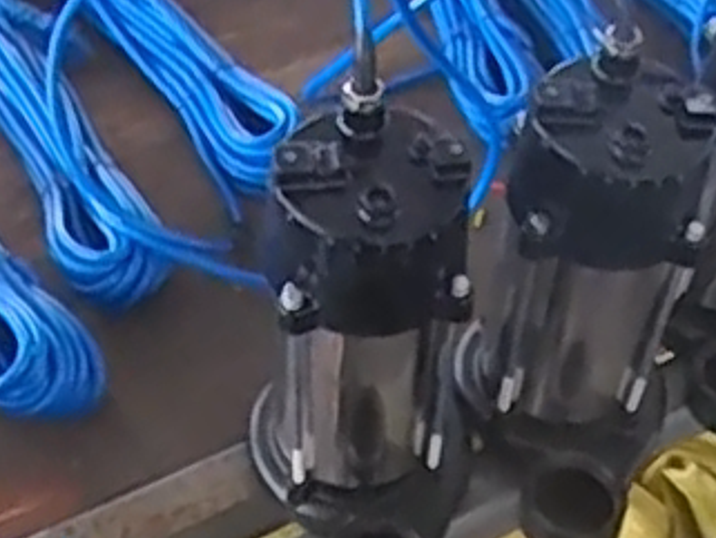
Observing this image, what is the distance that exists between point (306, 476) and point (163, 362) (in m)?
0.122

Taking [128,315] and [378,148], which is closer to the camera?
[378,148]

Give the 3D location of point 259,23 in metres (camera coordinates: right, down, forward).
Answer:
(-0.078, -0.194, 0.986)

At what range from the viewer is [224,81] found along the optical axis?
847mm

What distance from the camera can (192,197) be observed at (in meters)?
0.868

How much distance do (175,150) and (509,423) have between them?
0.318 metres

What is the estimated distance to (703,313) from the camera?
74.7cm

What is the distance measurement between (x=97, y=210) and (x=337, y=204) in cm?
28.1

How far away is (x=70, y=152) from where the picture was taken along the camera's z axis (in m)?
0.809

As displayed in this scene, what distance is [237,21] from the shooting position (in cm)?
98.6

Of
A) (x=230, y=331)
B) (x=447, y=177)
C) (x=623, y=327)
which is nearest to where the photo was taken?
(x=447, y=177)

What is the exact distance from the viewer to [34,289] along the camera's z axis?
734mm

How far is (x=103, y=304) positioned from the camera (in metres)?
0.740

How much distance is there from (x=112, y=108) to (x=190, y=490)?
11.77 inches

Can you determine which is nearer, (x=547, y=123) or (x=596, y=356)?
(x=547, y=123)

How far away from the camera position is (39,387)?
0.678 m

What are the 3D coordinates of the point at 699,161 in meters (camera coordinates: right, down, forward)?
(0.155, -0.049, 0.562)

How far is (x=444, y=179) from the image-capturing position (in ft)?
1.736

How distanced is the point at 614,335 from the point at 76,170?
14.22 inches

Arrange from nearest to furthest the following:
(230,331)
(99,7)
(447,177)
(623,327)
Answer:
(447,177) → (623,327) → (230,331) → (99,7)

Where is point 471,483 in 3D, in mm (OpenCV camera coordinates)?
(64, 120, 696)

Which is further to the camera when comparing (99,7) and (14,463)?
(99,7)

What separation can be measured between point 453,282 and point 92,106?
15.93 inches
